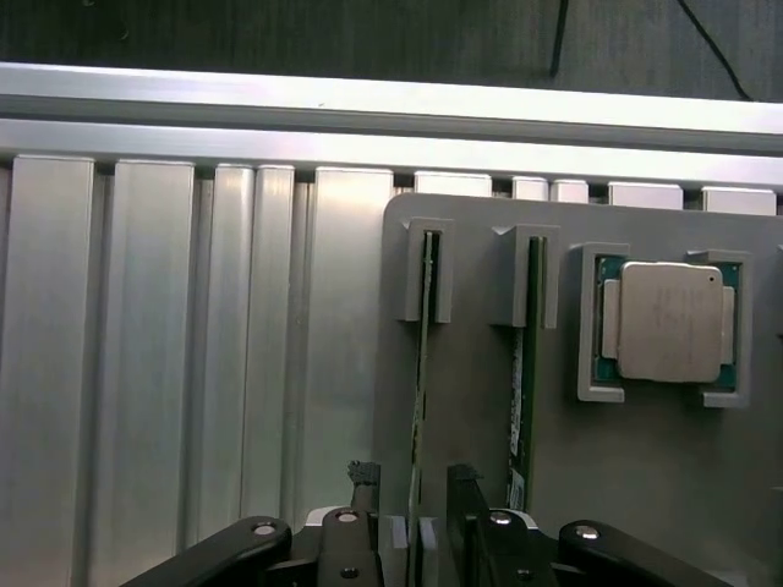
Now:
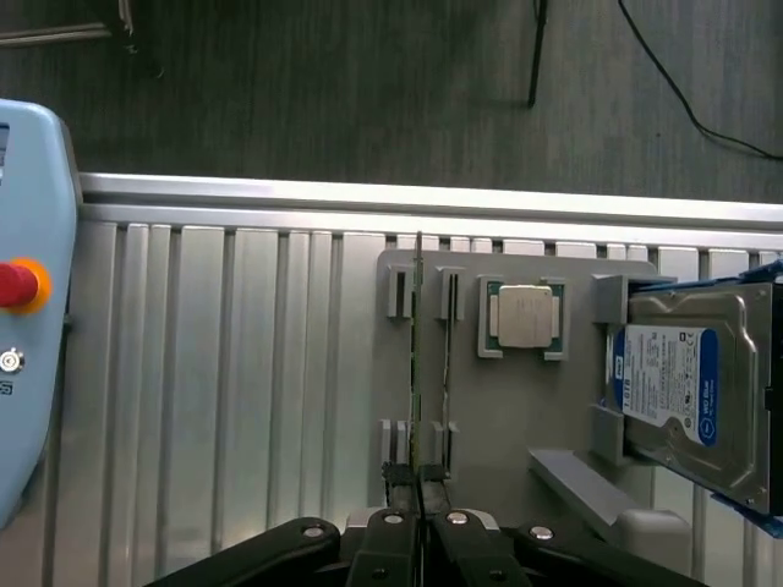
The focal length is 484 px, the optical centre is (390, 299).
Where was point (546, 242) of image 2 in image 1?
[685, 187]
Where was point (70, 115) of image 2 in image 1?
hidden
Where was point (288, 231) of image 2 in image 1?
[213, 165]
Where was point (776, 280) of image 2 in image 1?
out of view
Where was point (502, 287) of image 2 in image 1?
[628, 266]
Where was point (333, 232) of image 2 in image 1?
[297, 167]
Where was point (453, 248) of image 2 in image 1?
[519, 196]
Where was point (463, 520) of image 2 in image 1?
on the gripper
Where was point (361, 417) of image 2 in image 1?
hidden
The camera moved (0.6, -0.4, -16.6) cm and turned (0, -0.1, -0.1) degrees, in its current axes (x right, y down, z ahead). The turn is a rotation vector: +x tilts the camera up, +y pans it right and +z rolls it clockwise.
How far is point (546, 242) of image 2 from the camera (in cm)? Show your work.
In image 1: (685, 187)
Lens distortion: small
With the camera's turn undone = (685, 187) rotated by (0, 0.1, 0.1) degrees = (686, 187)
Disparity in x = 686 - 546 = 140 px
Pixels from centre = 686 - 390 = 296 px
Depth = (focal length * move right - pixels from centre * move ahead) / disparity = (484 * 0.6 - 296 * (-16.6)) / 140 = (290.4 - (-4913.6)) / 140 = 5204 / 140 = 37.2 cm
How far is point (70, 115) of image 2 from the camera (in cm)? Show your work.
In image 1: hidden, so can't triangulate
Depth ~ 118.2 cm
